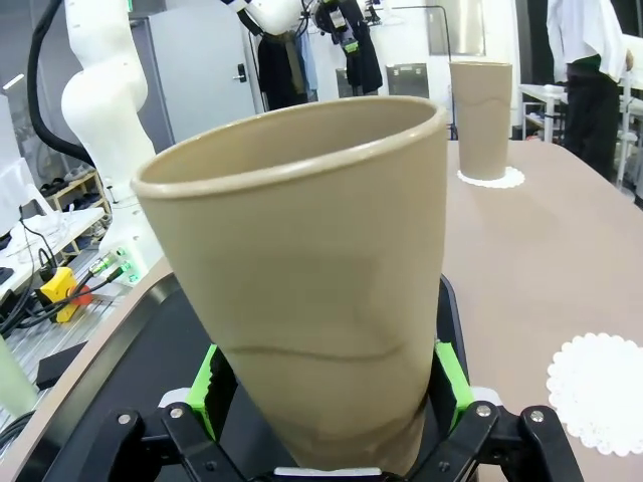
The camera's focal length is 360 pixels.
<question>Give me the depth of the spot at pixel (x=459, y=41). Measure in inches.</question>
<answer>121.0</answer>
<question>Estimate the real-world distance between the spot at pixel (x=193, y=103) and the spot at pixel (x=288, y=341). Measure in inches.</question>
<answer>164.3</answer>
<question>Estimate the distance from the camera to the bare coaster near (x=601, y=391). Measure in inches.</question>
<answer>6.4</answer>
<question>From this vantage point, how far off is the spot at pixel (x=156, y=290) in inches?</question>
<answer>12.3</answer>
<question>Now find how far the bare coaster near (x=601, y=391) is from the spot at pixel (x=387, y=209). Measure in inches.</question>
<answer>8.1</answer>
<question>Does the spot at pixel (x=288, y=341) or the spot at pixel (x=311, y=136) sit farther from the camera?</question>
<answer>spot at pixel (x=311, y=136)</answer>
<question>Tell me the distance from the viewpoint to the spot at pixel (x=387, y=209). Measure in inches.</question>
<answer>2.4</answer>
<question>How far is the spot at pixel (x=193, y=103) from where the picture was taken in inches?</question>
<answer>142.6</answer>
